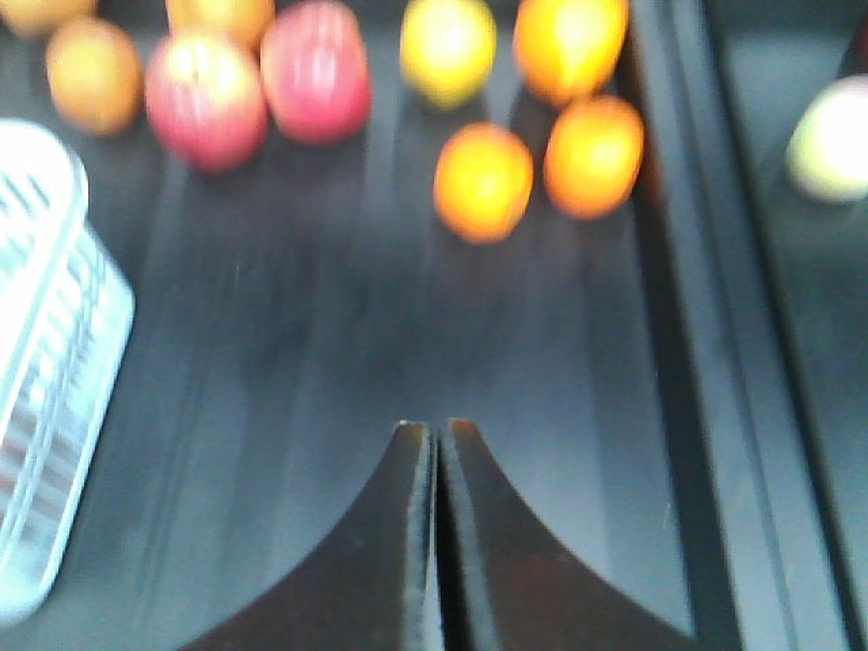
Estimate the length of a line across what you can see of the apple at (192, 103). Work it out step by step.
True size ≈ 9.0 cm
Edges: (148, 115), (260, 87)
Size in pixels = √((260 − 148)² + (115 − 87)²) = 115 px
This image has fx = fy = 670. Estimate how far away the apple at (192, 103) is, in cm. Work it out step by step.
Depth = focal length × true size / size in pixels = 670 × 9.0 / 115 = 52.4 cm
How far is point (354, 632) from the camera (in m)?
0.06
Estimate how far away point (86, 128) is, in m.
0.61
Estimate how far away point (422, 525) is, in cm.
8.6
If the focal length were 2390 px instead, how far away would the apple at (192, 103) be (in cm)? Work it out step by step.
Depth = focal length × true size / size in pixels = 2390 × 9.0 / 115 = 187.0 cm
